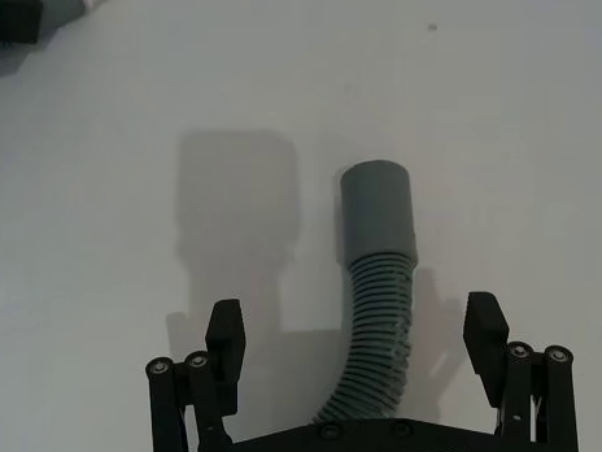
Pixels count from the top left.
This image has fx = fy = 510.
Operator: Does this frame include the smooth collar? Answer in JSON.
Robot: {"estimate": true}
Operator: How far apart are pixel (296, 35) and pixel (16, 1) in real space, point to point in cm? Answer in JSON.
Robot: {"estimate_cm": 11.7}
Operator: Depth to pixel (269, 344), please. I need it in cm. Answer in JSON.
Robot: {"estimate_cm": 20.5}
